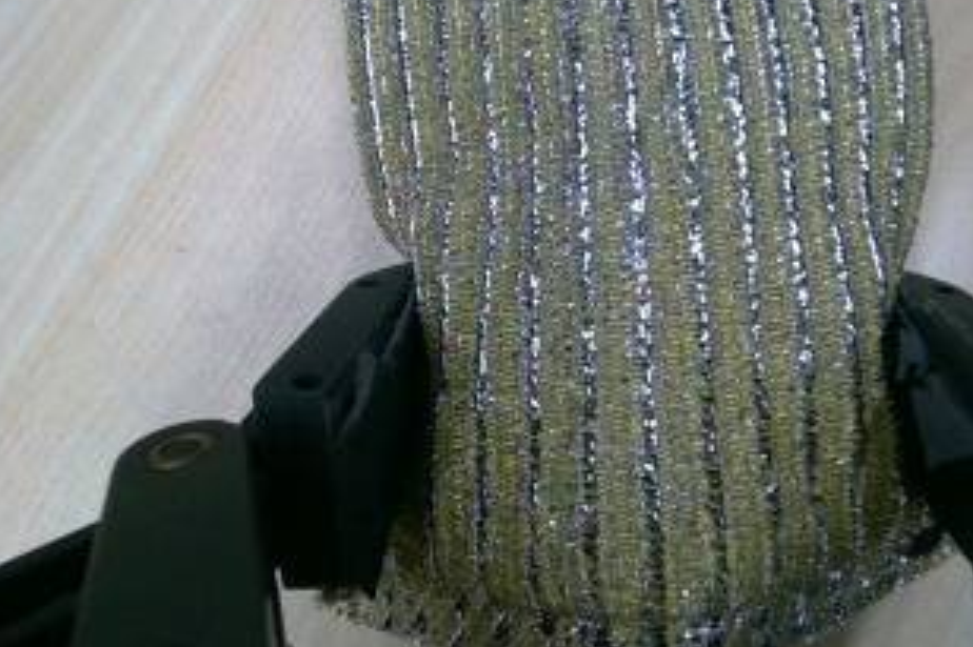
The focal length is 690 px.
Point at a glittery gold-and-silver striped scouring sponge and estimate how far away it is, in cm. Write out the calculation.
Pixel: (639, 64)
Opposite edges: (418, 276), (895, 276)
Size in the image = 895 - 418 = 477 px
Real size ≈ 5.9 cm
Distance = focal length * real size / size in the image = 690 * 5.9 / 477 = 8.5 cm
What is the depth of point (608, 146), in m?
0.083
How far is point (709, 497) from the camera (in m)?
0.076
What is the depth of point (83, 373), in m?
0.111
